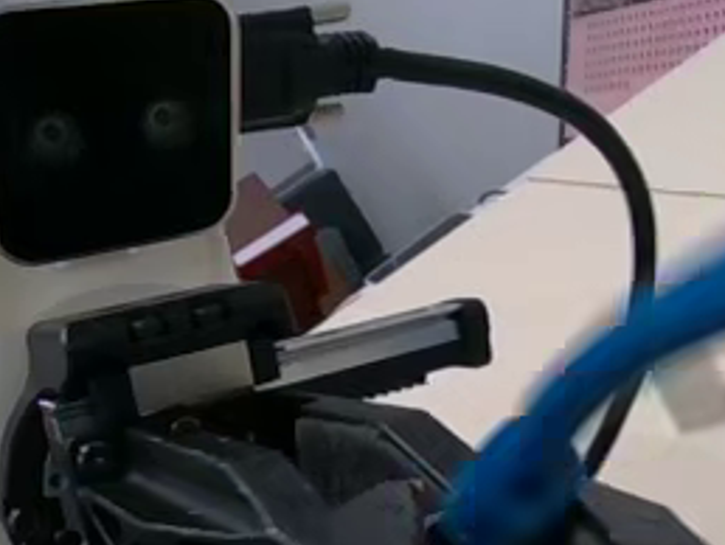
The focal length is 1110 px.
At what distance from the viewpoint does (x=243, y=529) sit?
11.0cm

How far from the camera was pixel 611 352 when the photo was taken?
0.252 ft

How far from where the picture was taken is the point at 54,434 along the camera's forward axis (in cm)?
15.7

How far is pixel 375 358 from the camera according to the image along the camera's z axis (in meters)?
0.186

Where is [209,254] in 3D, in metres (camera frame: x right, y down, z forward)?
(-0.025, -0.003, 0.185)

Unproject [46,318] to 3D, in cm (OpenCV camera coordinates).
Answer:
(-4.9, 0.7, 17.4)

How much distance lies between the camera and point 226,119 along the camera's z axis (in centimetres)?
17.7

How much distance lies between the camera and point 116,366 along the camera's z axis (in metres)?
0.159

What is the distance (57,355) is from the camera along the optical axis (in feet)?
0.529

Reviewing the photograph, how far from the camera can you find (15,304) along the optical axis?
171mm

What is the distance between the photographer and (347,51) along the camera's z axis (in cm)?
19.6

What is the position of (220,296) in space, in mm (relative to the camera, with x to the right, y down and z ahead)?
(-21, 4, 167)
